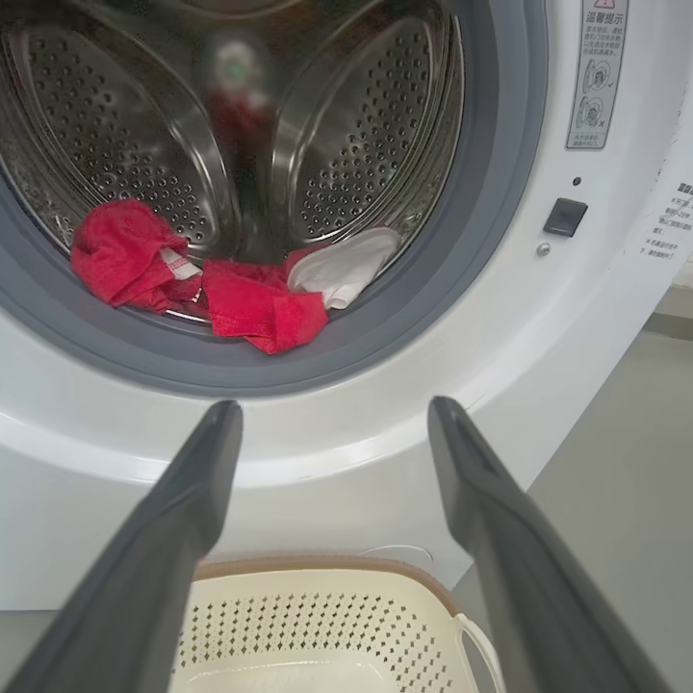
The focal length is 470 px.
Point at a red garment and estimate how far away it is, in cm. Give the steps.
Position in the image: (121, 268)
Opposite edges: (84, 218), (181, 302)
Apparent span = sqrt((181 - 84)^2 + (302 - 218)^2) = 128 px
True span ≈ 9.7 cm
Distance = focal length * true span / apparent span = 470 * 9.7 / 128 = 35.6 cm
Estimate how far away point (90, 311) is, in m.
0.316
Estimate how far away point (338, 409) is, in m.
0.375
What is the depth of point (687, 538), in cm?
73.2
